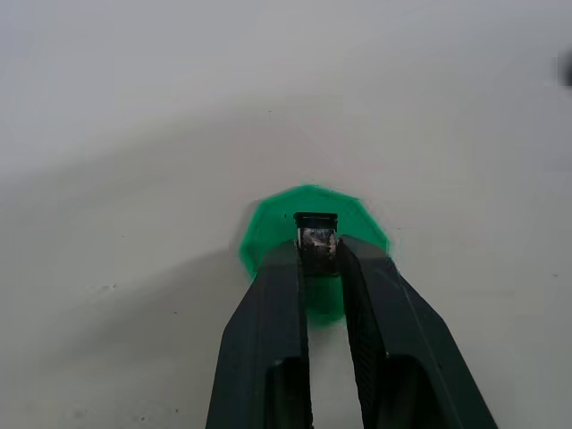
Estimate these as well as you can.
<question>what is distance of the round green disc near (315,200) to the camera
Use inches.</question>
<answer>5.0</answer>
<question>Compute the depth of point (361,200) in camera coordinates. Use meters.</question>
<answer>0.129</answer>
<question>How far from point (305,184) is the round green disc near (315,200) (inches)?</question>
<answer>0.4</answer>
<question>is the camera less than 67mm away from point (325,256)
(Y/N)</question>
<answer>N.</answer>
